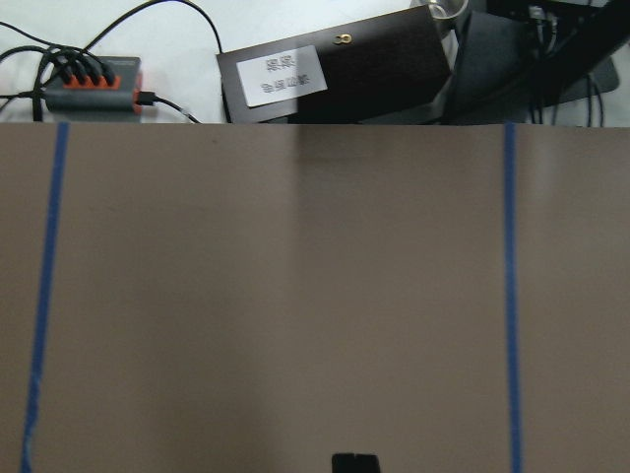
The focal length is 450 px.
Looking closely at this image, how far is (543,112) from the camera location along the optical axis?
21.23 inches

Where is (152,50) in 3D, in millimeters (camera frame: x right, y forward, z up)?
(-189, 524, 212)

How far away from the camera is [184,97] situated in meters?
0.51

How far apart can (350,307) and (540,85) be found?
1.143ft

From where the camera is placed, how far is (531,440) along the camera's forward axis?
1.248 ft

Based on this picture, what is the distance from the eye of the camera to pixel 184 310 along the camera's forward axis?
0.38 meters

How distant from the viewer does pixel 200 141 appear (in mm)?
406

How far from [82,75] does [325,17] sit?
11.17 inches

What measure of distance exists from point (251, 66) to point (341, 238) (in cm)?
20.4

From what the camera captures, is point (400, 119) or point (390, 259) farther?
point (400, 119)

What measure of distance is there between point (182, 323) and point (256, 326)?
2.43 inches

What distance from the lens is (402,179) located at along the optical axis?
0.41 metres

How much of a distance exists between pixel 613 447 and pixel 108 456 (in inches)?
16.49

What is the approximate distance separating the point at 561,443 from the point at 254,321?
27.8 centimetres

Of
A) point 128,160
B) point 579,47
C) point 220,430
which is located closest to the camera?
point 220,430

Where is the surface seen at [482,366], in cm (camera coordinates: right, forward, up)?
(14.2, 38.8, -11.2)

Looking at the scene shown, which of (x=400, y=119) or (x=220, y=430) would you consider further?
(x=400, y=119)

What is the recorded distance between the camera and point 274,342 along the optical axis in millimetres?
383

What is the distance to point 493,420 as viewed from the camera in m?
0.38

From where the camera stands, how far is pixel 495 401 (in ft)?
1.26

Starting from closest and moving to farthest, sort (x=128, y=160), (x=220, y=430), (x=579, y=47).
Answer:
1. (x=220, y=430)
2. (x=128, y=160)
3. (x=579, y=47)

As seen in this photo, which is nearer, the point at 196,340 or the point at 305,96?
the point at 196,340

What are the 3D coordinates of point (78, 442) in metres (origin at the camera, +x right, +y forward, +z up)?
(-0.191, 0.365, -0.167)
